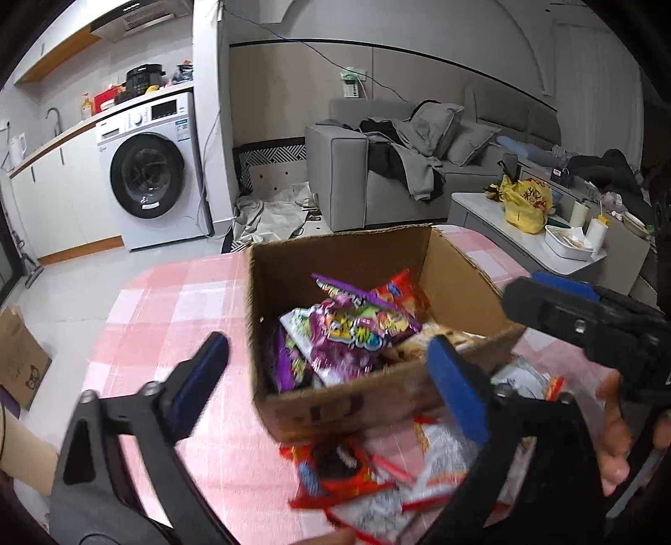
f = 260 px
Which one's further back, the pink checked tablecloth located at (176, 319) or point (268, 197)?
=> point (268, 197)
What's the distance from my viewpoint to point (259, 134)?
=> 2.07 meters
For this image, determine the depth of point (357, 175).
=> 1.32 meters
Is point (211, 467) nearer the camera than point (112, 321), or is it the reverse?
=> point (211, 467)
